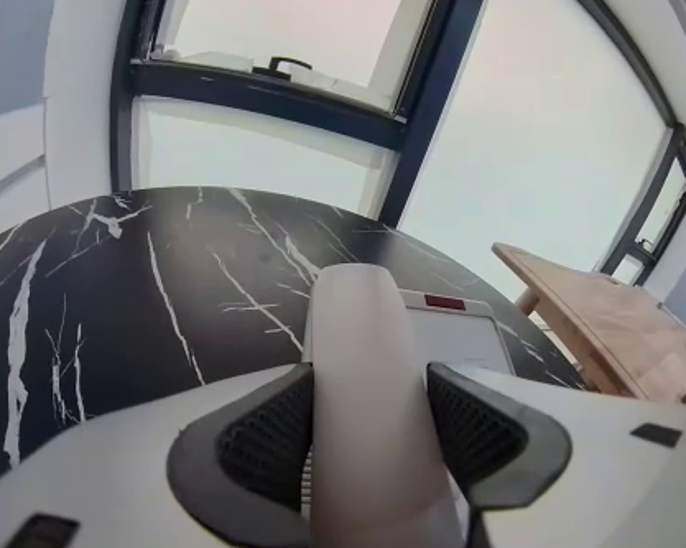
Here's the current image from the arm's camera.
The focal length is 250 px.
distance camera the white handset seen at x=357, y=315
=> 11.1 centimetres.
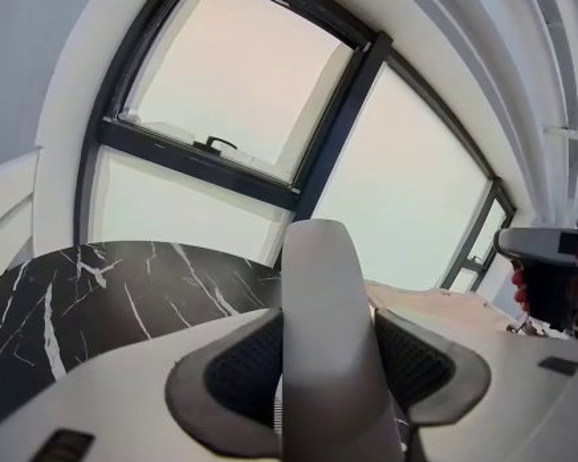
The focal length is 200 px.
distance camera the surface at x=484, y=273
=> 157.0 centimetres.
